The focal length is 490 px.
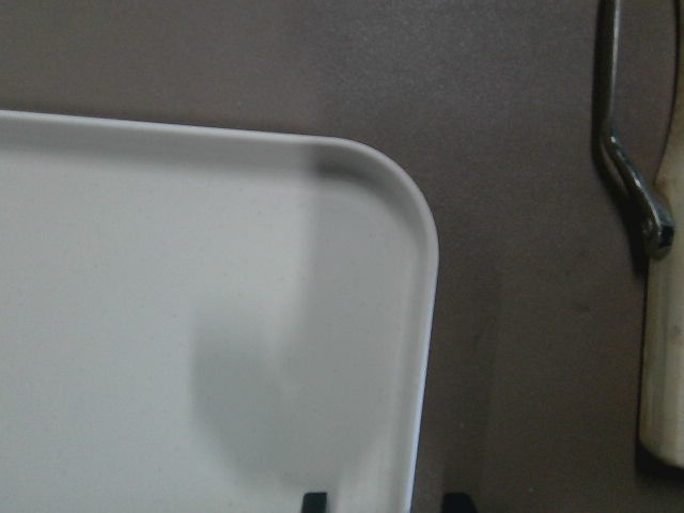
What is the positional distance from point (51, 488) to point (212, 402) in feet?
0.207

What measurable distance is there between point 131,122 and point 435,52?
101 millimetres

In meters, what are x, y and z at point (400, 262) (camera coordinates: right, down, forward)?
(0.018, 0.002, 0.152)

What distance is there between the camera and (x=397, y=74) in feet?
0.509

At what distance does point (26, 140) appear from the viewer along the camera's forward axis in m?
0.168

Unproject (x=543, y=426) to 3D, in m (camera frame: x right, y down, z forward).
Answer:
(0.060, 0.051, 0.147)

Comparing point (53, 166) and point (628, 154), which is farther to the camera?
point (53, 166)

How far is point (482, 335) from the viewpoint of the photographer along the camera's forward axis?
0.492 feet

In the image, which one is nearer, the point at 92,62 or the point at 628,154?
the point at 628,154

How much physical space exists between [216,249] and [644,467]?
14.5 centimetres

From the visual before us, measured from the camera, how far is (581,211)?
0.484 feet

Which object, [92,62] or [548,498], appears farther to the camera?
[92,62]

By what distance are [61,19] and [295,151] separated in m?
0.097

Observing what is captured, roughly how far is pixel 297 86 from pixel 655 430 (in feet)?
0.480

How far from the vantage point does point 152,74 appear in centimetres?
16.5

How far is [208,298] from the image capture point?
15.9 centimetres

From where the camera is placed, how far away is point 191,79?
0.164 meters

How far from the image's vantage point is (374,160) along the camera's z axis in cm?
15.4

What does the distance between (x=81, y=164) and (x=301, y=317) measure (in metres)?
0.091

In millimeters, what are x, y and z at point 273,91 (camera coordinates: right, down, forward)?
(-23, -53, 160)

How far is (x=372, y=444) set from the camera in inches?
6.01
